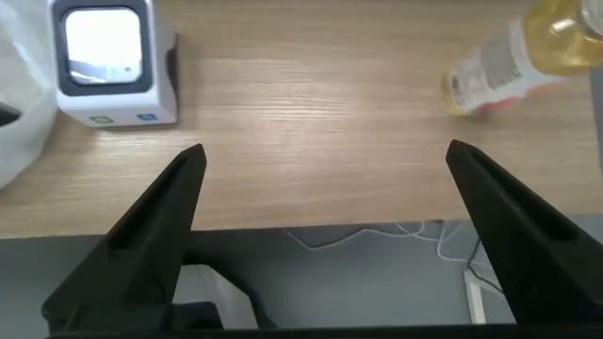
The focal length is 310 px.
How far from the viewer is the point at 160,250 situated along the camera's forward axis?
83mm

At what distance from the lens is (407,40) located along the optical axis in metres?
0.37

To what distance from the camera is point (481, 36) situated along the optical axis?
38.1cm

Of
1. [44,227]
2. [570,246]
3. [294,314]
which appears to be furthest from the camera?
[294,314]

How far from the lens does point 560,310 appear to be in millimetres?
69

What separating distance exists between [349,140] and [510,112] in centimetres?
20.5

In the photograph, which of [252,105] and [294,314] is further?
[294,314]

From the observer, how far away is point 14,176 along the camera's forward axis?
0.32 m

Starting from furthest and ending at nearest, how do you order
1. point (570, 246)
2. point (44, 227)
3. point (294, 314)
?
point (294, 314)
point (44, 227)
point (570, 246)

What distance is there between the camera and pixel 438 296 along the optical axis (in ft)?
3.66

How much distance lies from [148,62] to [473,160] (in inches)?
11.17

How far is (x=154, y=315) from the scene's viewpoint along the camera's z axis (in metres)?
0.06

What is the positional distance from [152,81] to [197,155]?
0.21m

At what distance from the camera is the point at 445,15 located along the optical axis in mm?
380

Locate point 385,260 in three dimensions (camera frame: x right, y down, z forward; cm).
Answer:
(30.6, 33.2, 111.8)

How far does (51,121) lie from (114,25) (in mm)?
127

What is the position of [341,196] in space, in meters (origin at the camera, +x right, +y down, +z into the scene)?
(0.046, 0.031, 0.350)

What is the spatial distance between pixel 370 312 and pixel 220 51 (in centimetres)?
103.6

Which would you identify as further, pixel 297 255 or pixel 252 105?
pixel 297 255

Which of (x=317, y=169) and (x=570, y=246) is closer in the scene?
(x=570, y=246)

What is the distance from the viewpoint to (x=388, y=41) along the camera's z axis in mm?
371

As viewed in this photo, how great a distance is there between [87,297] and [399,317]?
1214 mm

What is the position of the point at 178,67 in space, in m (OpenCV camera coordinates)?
(-0.139, -0.115, 0.349)
